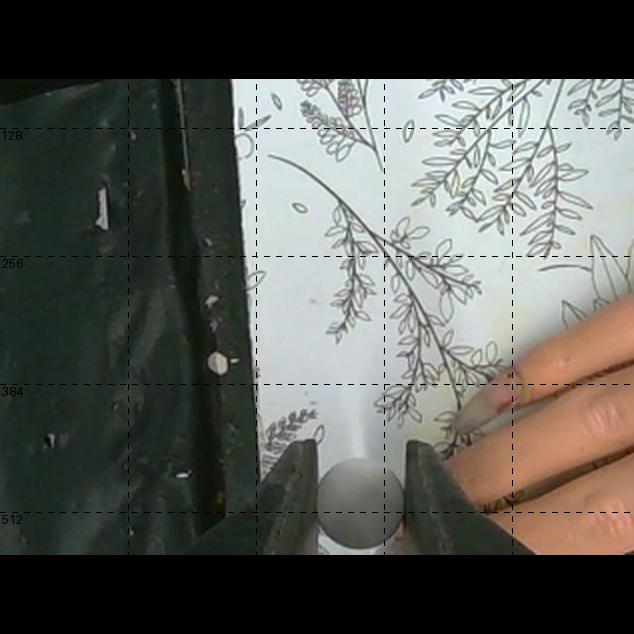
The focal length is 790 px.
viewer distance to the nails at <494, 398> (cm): 17.8
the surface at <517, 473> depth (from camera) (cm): 16.4
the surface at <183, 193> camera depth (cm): 21.8
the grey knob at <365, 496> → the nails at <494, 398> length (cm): 5.8
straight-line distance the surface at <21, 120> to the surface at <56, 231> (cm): 3.5
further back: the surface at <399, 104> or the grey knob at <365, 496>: surface at <399, 104>
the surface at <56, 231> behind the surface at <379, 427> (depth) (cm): 3.5
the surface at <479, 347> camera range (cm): 18.6
